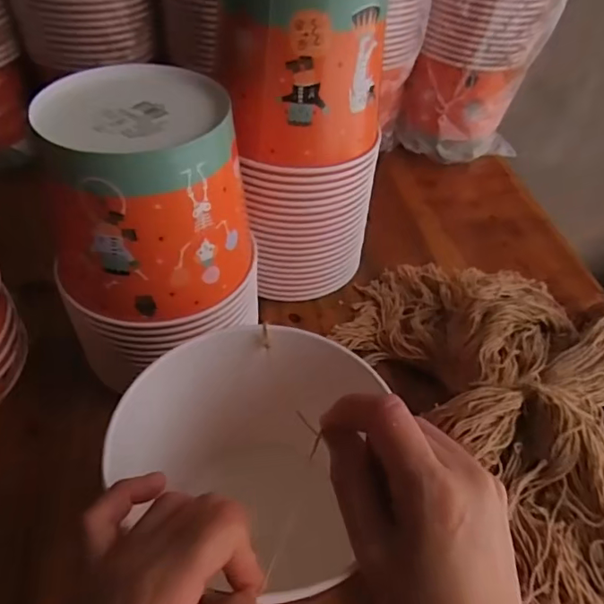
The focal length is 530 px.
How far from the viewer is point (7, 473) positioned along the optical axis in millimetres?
397

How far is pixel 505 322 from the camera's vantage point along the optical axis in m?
0.454

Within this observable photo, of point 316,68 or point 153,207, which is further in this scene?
point 316,68

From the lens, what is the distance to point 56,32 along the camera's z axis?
577mm

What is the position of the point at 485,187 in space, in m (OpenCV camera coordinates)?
(0.246, -0.154, 0.713)

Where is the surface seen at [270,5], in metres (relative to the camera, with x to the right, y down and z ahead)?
(-0.023, -0.211, 0.372)

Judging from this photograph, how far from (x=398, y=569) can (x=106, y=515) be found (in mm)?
134

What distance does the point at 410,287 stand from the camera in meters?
0.549

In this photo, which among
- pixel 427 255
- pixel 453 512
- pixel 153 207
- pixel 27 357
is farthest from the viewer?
pixel 427 255

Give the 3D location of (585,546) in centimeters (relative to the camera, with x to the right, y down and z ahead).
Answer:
(18.4, 15.8, 34.8)

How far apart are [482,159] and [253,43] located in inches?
18.69

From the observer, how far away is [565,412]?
38.7cm

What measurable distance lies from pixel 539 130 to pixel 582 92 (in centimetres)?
8.5

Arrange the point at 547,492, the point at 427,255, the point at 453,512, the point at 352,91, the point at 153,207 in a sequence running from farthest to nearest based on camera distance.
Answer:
the point at 427,255
the point at 352,91
the point at 547,492
the point at 153,207
the point at 453,512

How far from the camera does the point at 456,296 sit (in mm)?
524

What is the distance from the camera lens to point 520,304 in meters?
0.463

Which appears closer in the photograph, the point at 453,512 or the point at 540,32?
the point at 453,512

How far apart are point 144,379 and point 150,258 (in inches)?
3.48

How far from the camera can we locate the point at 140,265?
35.7 centimetres

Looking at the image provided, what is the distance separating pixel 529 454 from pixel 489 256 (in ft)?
0.996

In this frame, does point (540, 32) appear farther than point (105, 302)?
Yes

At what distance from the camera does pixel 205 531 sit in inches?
8.42

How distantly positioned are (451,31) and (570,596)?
614 mm
